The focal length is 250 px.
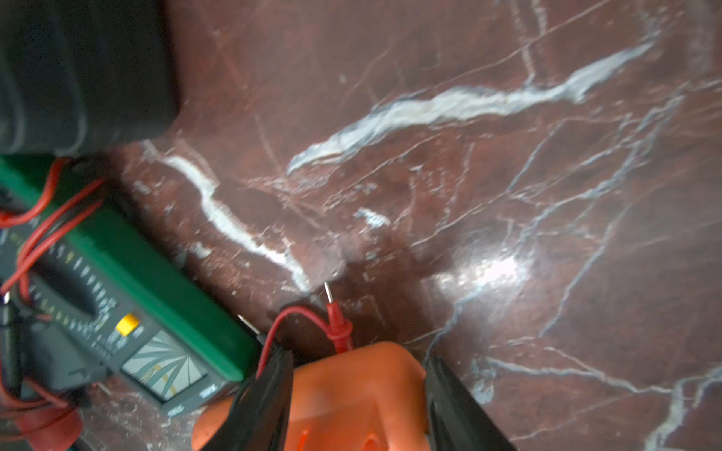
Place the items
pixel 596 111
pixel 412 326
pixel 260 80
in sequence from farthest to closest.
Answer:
pixel 412 326 > pixel 260 80 > pixel 596 111

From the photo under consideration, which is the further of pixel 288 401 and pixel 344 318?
pixel 344 318

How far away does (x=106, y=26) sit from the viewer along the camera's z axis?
0.086 m

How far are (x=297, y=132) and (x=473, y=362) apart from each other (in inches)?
5.37

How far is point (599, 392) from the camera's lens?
118 millimetres

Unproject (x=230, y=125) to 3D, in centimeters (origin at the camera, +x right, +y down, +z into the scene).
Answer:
(-5.9, -4.3, 12.0)

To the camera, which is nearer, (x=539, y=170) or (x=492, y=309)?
(x=539, y=170)

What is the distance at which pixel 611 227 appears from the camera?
0.313 feet

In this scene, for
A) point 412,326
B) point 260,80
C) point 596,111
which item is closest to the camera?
point 596,111

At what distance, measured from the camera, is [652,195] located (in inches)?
3.51

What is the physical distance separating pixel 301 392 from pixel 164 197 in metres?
0.124

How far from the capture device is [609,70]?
8.1 centimetres

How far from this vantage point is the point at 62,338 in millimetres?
169

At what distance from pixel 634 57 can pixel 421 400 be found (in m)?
0.126

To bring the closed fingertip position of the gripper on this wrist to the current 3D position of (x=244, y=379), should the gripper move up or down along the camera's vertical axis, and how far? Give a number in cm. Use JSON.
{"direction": "down", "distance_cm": 3.5}

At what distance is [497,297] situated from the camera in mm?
115

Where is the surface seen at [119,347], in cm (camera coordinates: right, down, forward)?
(-14.0, 7.0, 15.1)

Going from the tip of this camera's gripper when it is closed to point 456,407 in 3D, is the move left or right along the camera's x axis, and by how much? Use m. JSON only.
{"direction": "right", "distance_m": 0.027}

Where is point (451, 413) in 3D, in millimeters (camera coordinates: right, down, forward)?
(27, 49, 70)

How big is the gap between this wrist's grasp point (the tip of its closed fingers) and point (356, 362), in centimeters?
0.7

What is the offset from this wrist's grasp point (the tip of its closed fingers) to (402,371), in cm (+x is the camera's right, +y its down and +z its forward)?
(1.7, 0.2, 0.1)

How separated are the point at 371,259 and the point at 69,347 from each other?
0.707 ft

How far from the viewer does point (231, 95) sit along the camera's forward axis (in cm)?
11.5

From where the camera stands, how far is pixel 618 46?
79 mm

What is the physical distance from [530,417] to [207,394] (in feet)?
0.591

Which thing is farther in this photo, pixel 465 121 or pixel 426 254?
pixel 426 254

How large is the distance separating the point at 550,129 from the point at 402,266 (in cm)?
7.6
